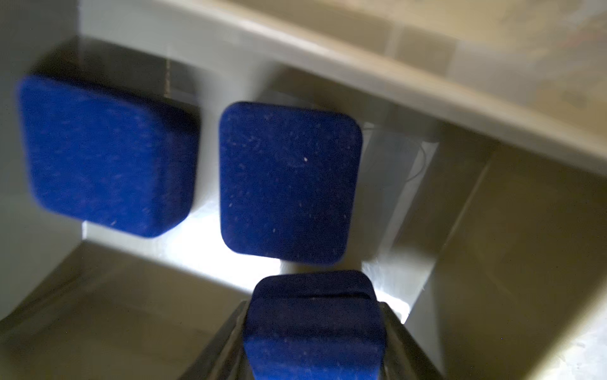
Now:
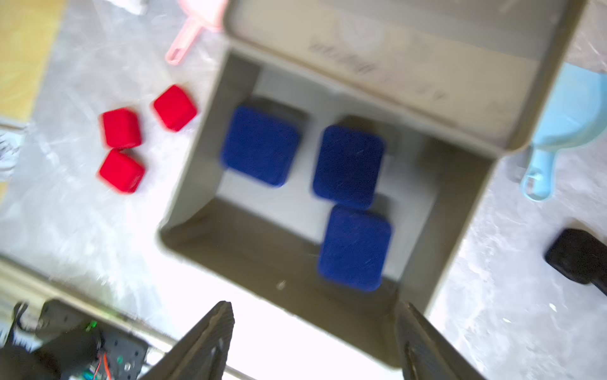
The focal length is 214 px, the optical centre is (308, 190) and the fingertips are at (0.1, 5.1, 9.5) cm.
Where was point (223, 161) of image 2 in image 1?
[39, 198]
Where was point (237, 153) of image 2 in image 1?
[60, 181]
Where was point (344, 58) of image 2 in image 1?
out of view
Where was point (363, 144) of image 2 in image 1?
[314, 139]
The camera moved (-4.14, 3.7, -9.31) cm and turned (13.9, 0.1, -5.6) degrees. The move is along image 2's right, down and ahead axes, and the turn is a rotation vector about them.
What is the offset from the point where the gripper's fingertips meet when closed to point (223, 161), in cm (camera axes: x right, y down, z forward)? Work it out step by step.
Match in image 1: (39, 198)
Lens distortion: small
Corrected for the turn = (39, 198) rotated by (-13.9, -0.1, 5.6) degrees = (29, 224)
Shift in x = 29 − 223 = -194 px
Pixels from centre = 29 − 308 = -279 px
Depth = (focal length × move right − pixels from centre × move ahead) / shift = (214 × (-4.14) − (-279) × (-9.31)) / (-194) = (-885.96 − 2597.49) / (-194) = -3483.45 / (-194) = 18.0 cm
Right of the camera ≈ -7.3 cm
Down from the camera ≈ -2.4 cm
From the fingertips = (right, down, depth) − fingertips = (-7.3, -2.4, 18.0) − (0.1, 5.1, 9.5) = (-7.4, -7.5, 8.5) cm
Between the fingers? no
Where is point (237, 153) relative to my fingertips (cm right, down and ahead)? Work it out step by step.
Match in image 1: (60, 181)
Lens distortion: small
Corrected for the turn = (60, 181) rotated by (-13.9, -0.1, 5.6) degrees = (57, 209)
Shift in x = 57 − 237 = -180 px
Pixels from centre = 57 − 308 = -251 px
Depth = (focal length × move right − pixels from centre × move ahead) / shift = (214 × (-4.14) − (-251) × (-9.31)) / (-180) = (-885.96 − 2336.81) / (-180) = -3222.77 / (-180) = 17.9 cm
Right of the camera ≈ -6.0 cm
Down from the camera ≈ -2.9 cm
From the fingertips = (right, down, depth) − fingertips = (-6.0, -2.9, 17.9) − (0.1, 5.1, 9.5) = (-6.1, -8.0, 8.4) cm
Between the fingers? no
